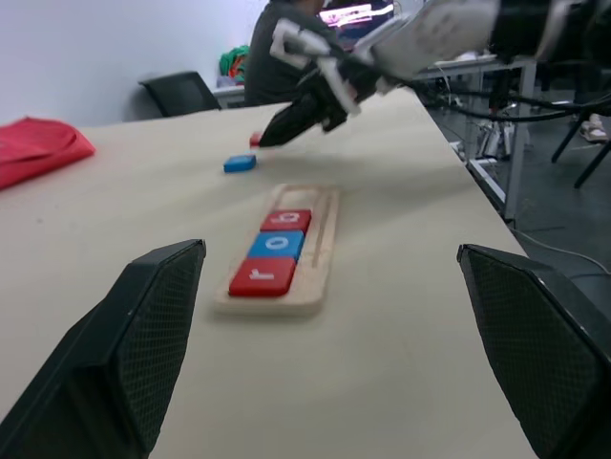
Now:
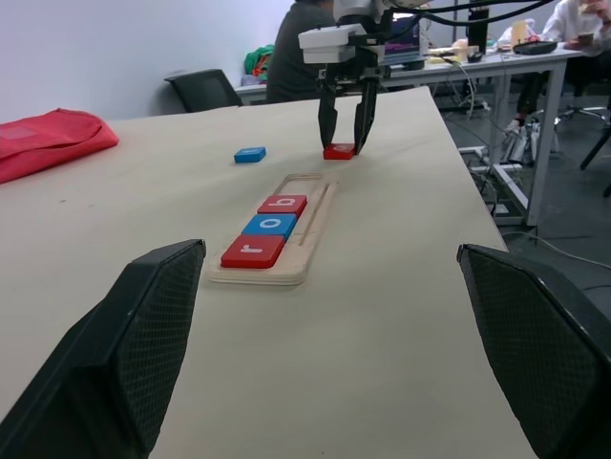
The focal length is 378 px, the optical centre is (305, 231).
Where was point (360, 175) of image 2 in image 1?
[359, 183]
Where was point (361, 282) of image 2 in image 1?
[383, 306]
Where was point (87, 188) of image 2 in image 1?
[66, 205]
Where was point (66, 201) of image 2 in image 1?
[44, 220]
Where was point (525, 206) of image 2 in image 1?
[503, 200]
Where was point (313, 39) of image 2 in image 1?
moved
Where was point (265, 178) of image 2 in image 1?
[260, 189]
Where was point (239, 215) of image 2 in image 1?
[238, 232]
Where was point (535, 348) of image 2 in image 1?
on the gripper
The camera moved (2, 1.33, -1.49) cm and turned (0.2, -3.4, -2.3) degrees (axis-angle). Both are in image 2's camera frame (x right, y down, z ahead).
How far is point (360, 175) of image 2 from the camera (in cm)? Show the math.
Same point in image 1: (359, 183)
Lens distortion: small
Without the rotation = (359, 183) rotated by (-0.2, 3.4, 2.3) degrees = (384, 187)
Disparity in x = 384 - 360 = 24 px
Pixels from centre = 384 - 305 = 79 px
Depth = (focal length * move right - pixels from centre * move ahead) / disparity = (378 * 2 - 79 * (-1.49)) / 24 = (756 - (-117.71)) / 24 = 873.71 / 24 = 36.4 cm
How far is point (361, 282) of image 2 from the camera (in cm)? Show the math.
Same point in image 1: (383, 306)
Lens distortion: small
Without the rotation = (383, 306) rotated by (-0.2, 3.4, 2.3) degrees = (404, 312)
Disparity in x = 404 - 361 = 43 px
Pixels from centre = 404 - 305 = 99 px
Depth = (focal length * move right - pixels from centre * move ahead) / disparity = (378 * 2 - 99 * (-1.49)) / 43 = (756 - (-147.51)) / 43 = 903.51 / 43 = 21.0 cm
